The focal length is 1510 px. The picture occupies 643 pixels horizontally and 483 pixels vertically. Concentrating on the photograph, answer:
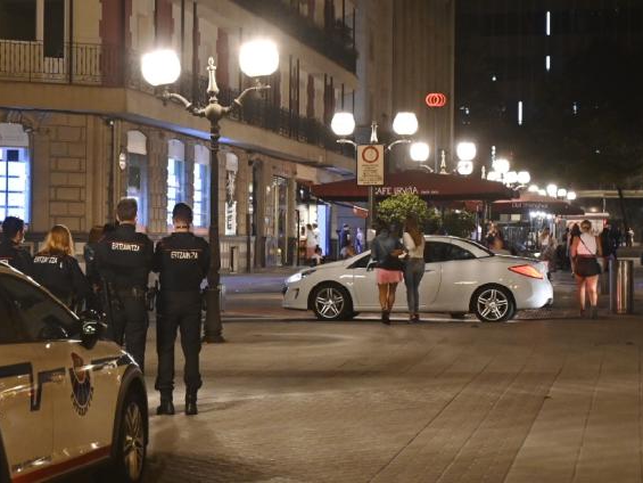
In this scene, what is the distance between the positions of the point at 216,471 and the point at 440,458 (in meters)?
1.64

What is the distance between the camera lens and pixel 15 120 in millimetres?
33747

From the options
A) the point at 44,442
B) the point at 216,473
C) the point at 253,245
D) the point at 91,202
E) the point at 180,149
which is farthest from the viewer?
the point at 253,245

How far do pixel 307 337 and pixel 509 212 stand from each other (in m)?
40.4

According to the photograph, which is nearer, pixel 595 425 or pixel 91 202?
pixel 595 425

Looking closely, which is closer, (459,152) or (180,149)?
(180,149)

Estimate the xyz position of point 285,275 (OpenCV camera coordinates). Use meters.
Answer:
(-1.10, 1.01, 45.61)

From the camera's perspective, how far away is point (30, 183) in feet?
111

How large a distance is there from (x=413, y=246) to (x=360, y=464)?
13.8 m

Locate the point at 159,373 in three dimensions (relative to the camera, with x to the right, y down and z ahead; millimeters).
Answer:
(-1389, 1130, 12981)

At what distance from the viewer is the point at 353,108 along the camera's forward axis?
6350 cm

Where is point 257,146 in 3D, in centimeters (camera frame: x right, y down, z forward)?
(-192, -286, 4548)

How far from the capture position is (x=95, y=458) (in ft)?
28.4

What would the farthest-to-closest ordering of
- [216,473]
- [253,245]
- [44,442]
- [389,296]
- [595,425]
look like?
1. [253,245]
2. [389,296]
3. [595,425]
4. [216,473]
5. [44,442]

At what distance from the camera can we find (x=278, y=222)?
52202 millimetres

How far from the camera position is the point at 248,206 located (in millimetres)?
47378

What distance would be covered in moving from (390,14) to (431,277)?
151ft

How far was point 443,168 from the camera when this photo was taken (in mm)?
51128

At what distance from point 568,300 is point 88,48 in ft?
39.8

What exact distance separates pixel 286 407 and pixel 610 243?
29.6 metres

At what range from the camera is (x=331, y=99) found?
5729 cm

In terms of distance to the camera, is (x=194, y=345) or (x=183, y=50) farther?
(x=183, y=50)

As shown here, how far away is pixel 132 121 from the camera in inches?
1415
